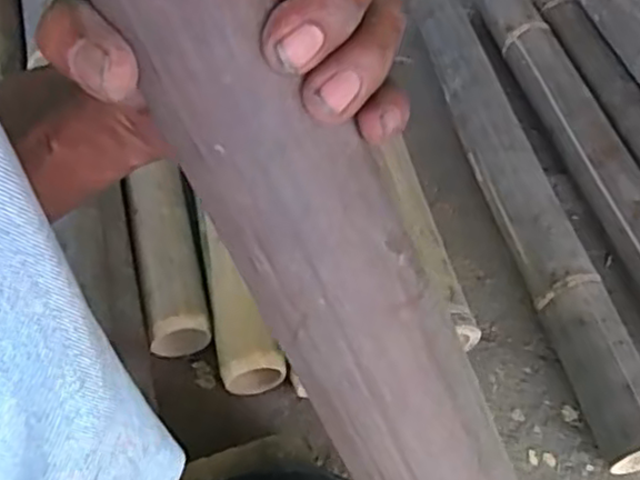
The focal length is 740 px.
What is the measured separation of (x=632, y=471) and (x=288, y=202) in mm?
531

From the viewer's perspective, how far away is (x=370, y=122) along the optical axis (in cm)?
23.0

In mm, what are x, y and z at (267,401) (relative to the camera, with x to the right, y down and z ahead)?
(-46, 146, 681)

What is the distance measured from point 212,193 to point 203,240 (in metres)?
0.51

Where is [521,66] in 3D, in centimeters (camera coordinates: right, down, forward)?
(24.8, -21.4, 88.1)

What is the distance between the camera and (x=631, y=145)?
0.79 m

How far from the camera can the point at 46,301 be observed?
0.26 m

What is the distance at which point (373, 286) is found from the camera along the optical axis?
0.24 m

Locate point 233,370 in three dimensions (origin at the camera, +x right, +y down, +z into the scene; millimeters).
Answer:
(-72, 111, 643)

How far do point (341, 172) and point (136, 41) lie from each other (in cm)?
7.1

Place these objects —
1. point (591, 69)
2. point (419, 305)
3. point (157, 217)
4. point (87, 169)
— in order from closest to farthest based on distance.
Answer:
1. point (419, 305)
2. point (87, 169)
3. point (157, 217)
4. point (591, 69)

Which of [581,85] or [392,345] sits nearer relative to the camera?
[392,345]

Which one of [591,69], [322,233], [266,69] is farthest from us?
[591,69]

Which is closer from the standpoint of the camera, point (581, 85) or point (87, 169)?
point (87, 169)

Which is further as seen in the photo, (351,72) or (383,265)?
(383,265)

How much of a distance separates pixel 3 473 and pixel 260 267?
0.494 feet

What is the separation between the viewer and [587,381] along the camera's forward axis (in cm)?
63.8

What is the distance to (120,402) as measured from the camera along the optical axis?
1.031 feet

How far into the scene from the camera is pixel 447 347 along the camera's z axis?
270 mm

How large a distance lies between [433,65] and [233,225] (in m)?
0.71

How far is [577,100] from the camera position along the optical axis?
0.83m

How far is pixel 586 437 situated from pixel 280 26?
0.56 metres

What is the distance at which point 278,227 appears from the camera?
0.23 metres
